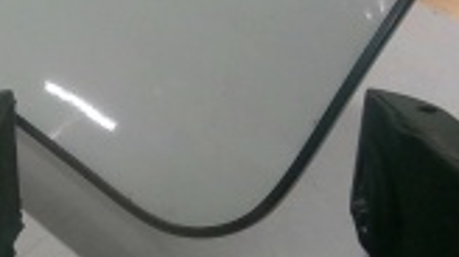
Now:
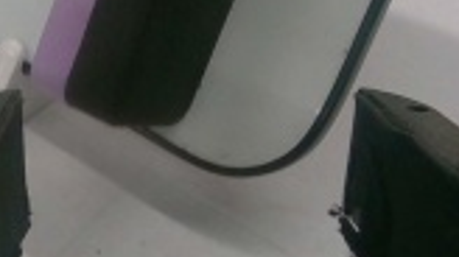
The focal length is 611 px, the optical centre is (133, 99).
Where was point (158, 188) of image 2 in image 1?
[87, 235]
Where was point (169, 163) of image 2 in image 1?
[102, 210]
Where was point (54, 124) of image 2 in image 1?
out of view
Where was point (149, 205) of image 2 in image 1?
[77, 252]
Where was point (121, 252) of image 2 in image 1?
out of view
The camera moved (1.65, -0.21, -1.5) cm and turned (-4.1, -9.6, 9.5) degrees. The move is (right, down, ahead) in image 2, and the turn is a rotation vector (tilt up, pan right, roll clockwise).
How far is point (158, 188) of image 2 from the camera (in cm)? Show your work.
In image 1: (87, 235)
Lens distortion: small
Corrected for the turn = (87, 235) rotated by (4.1, 9.6, -9.5) degrees = (208, 188)
Shift in x = 208 - 158 = 50 px
Pixels from centre = 208 - 133 = 75 px
Depth = (focal length * move right - pixels from centre * move ahead) / shift = (611 * 1.65 - 75 * (-1.5)) / 50 = (1008.15 - (-112.5)) / 50 = 1120.65 / 50 = 22.4 cm
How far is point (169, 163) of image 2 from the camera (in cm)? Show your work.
In image 1: (102, 210)
Lens distortion: small
Corrected for the turn = (102, 210) rotated by (4.1, 9.6, -9.5) degrees = (219, 161)
Shift in x = 219 - 169 = 50 px
Pixels from centre = 219 - 133 = 86 px
Depth = (focal length * move right - pixels from centre * move ahead) / shift = (611 * 1.65 - 86 * (-1.5)) / 50 = (1008.15 - (-129)) / 50 = 1137.15 / 50 = 22.7 cm
